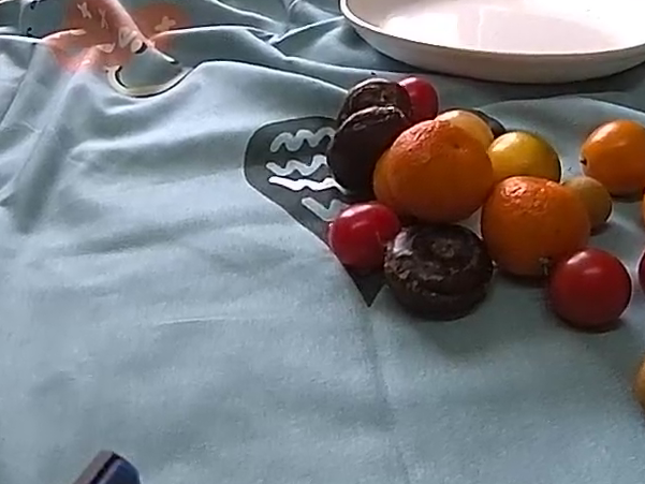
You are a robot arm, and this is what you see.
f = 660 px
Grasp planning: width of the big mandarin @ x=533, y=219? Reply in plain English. My estimate is 1.7 inches.
